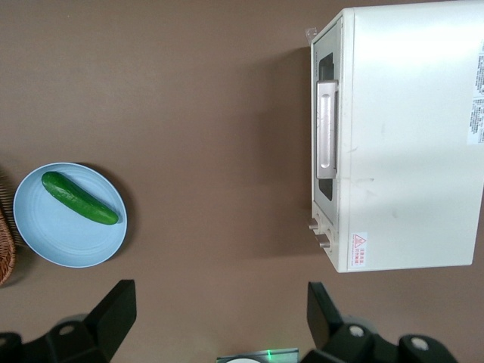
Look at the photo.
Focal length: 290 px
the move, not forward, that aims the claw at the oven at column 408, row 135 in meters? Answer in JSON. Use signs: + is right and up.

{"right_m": 0.224, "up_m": 0.084}

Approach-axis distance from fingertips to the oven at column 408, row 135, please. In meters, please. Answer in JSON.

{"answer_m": 0.242}

